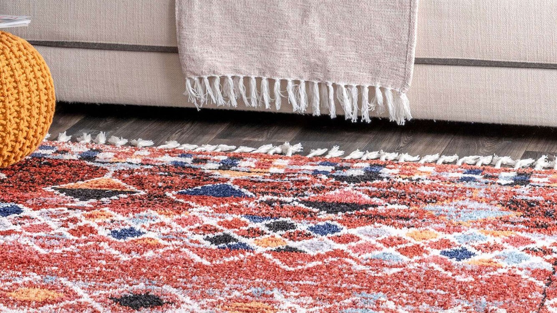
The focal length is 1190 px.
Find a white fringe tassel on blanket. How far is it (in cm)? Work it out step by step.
Location: (299, 96)
Edges: (187, 87), (409, 106)
Size in the image = √((409 − 187)² + (106 − 87)²) = 223 px
Real size ≈ 60.0 cm
Depth = focal length × real size / size in the image = 1190 × 60.0 / 223 = 320.2 cm
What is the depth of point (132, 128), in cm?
333.1
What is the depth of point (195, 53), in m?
3.205
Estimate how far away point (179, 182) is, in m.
2.745
